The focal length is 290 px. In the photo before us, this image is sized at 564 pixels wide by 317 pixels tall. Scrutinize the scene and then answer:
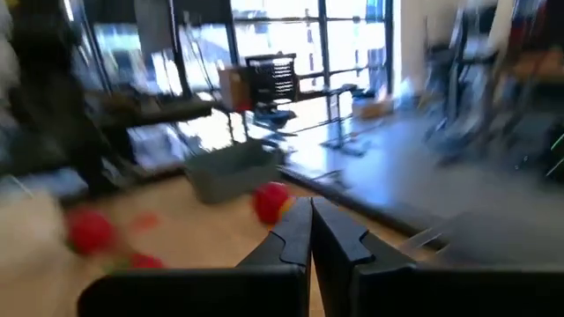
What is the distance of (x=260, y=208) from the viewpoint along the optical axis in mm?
462

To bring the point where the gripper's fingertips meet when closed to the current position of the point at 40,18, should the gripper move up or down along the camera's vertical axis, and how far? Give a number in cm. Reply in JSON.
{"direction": "up", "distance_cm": 17.1}

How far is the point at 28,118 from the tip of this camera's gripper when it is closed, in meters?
0.36

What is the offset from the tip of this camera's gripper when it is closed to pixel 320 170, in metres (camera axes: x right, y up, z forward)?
(0.348, -0.096, 2.988)

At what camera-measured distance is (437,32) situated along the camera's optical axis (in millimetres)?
4605

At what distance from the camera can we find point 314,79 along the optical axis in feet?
14.47

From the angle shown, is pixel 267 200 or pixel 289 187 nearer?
pixel 267 200

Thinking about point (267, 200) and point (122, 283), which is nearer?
point (122, 283)

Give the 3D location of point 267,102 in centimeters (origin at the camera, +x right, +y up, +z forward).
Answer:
(-17.8, 51.5, 257.2)

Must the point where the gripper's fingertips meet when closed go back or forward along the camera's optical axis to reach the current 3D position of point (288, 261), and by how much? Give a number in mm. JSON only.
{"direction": "back", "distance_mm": 49}

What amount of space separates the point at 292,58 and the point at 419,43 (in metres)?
3.33

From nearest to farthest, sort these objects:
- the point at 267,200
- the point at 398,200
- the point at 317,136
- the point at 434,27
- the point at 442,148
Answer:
the point at 267,200 < the point at 398,200 < the point at 442,148 < the point at 317,136 < the point at 434,27

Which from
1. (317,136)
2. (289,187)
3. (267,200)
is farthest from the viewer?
(317,136)

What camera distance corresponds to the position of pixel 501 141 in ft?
10.05

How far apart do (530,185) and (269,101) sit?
2.28 metres

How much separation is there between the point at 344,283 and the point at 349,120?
5.09 m

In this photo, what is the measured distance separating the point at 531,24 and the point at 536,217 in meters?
1.81

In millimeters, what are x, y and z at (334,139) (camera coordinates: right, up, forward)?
(665, 285, 4029)

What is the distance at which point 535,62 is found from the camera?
2486 millimetres

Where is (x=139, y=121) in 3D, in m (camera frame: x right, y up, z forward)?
(-0.505, 0.132, 0.971)

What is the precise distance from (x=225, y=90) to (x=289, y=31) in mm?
1997

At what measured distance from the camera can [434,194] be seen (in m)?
2.32

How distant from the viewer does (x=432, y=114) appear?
4.57m

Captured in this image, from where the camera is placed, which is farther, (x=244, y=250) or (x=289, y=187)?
(x=289, y=187)

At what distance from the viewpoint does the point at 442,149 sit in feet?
10.87

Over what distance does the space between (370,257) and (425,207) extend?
2.35m

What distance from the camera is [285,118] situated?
3823mm
